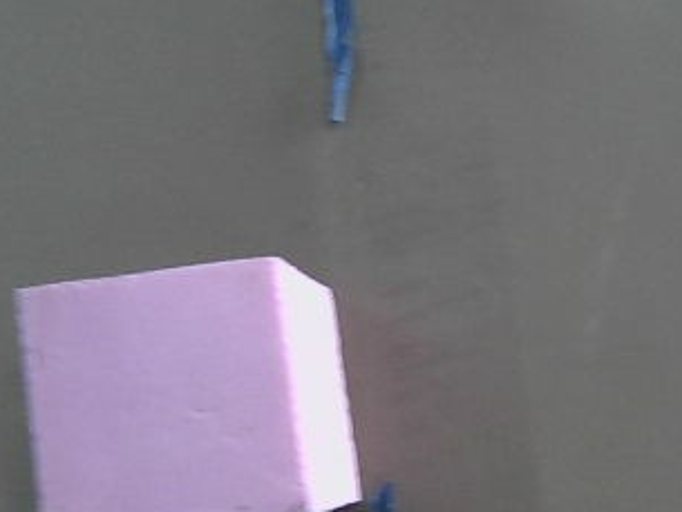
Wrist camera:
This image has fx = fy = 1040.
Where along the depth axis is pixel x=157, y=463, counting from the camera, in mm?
239 millimeters, roughly.
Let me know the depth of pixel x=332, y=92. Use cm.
Approximately 30.8 centimeters.
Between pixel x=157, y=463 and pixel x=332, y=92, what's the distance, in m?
It comes to 0.123 meters.
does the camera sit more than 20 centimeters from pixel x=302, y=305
yes
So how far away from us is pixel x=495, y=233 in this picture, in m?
It's 0.293 meters away.
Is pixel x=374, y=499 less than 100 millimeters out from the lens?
no
